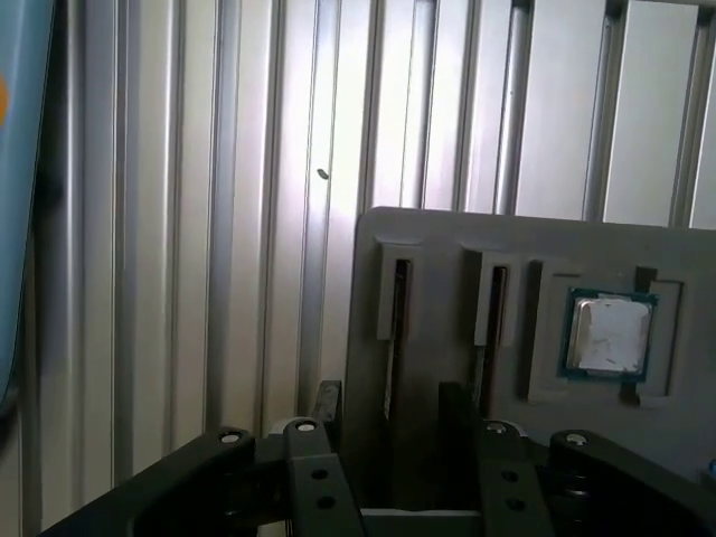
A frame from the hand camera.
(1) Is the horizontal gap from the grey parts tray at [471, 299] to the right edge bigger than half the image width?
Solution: no
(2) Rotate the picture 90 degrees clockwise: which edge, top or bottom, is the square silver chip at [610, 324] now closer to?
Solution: bottom
